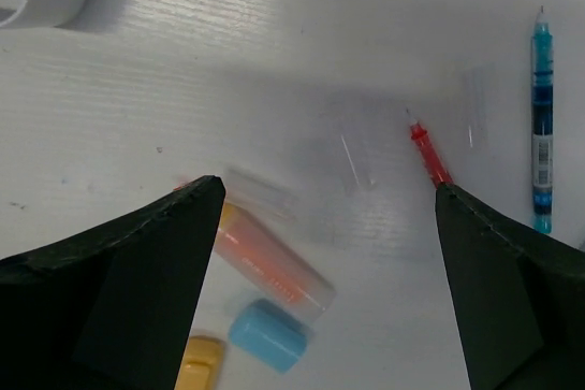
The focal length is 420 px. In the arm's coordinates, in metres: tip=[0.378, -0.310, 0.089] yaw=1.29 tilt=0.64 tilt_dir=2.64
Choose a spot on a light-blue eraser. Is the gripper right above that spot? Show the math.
Light-blue eraser: at (263, 331)
Where the gripper would land: (311, 142)
Error right in the image: about -0.028 m
Error up in the image: about -0.102 m
Image right, in the arm's axes = (cos(yaw), sin(yaw)) = (cos(1.29), sin(1.29)) = (0.277, 0.961)
Image up, in the arm's axes = (-sin(yaw), cos(yaw)) = (-0.961, 0.277)
Move = error right * image right + error up * image up = -0.028 * (0.277, 0.961) + (-0.102) * (-0.961, 0.277) = (0.090, -0.055) m
New position = tip + move = (0.378, -0.310) + (0.090, -0.055) = (0.468, -0.365) m
Distance to move = sqrt(0.090^2 + (-0.055)^2) = 0.105 m
Lined up (within 0.02 m)? 0.105 >= 0.02, so no
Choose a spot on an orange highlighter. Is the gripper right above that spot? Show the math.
Orange highlighter: at (244, 243)
Where the gripper would land: (311, 142)
Error right in the image: about -0.035 m
Error up in the image: about -0.051 m
Image right, in the arm's axes = (cos(yaw), sin(yaw)) = (cos(1.29), sin(1.29)) = (0.277, 0.961)
Image up, in the arm's axes = (-sin(yaw), cos(yaw)) = (-0.961, 0.277)
Move = error right * image right + error up * image up = -0.035 * (0.277, 0.961) + (-0.051) * (-0.961, 0.277) = (0.039, -0.048) m
New position = tip + move = (0.378, -0.310) + (0.039, -0.048) = (0.417, -0.358) m
Distance to move = sqrt(0.039^2 + (-0.048)^2) = 0.062 m
Lined up (within 0.02 m)? 0.062 >= 0.02, so no
